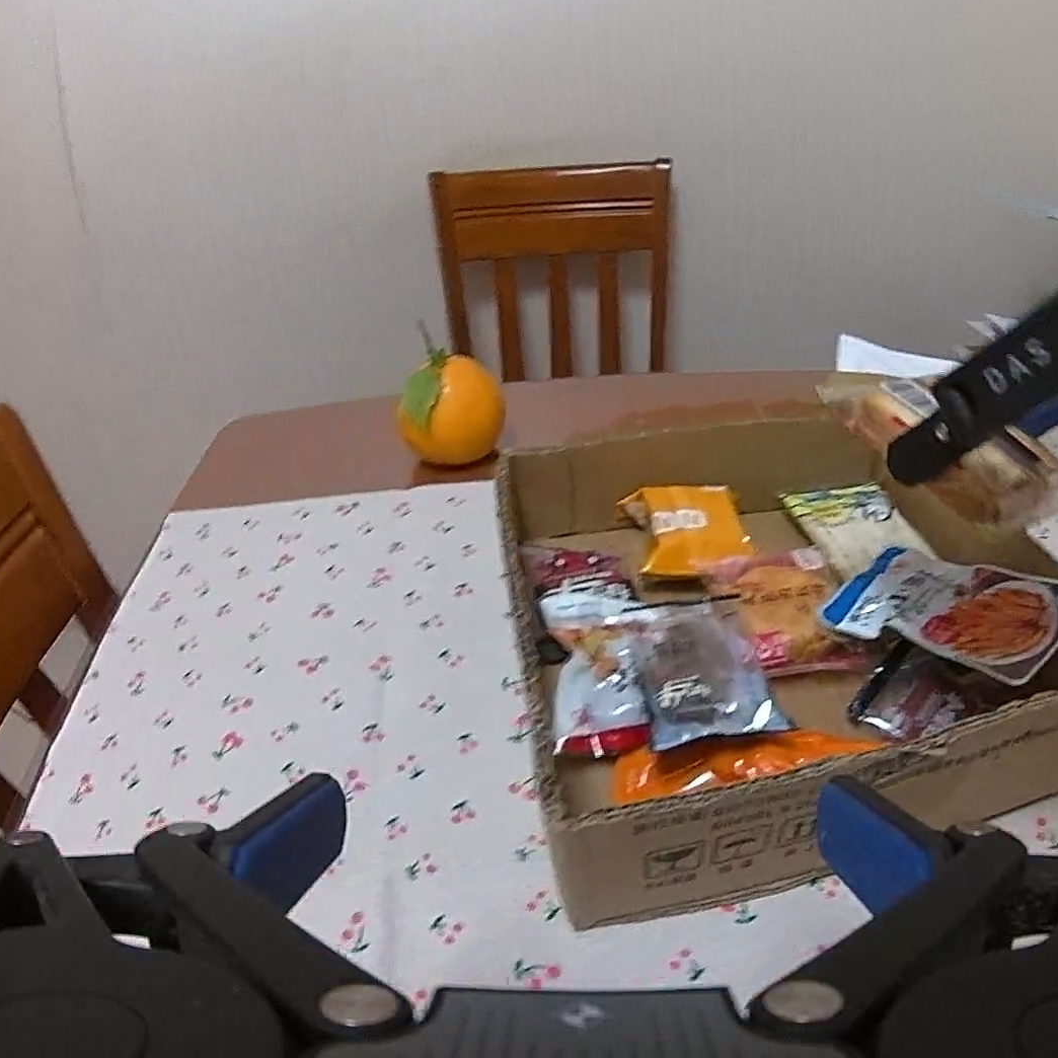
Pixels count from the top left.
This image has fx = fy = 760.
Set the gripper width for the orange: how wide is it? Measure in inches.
3.0 inches
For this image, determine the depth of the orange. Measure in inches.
19.6 inches
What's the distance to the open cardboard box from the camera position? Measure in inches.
9.8 inches
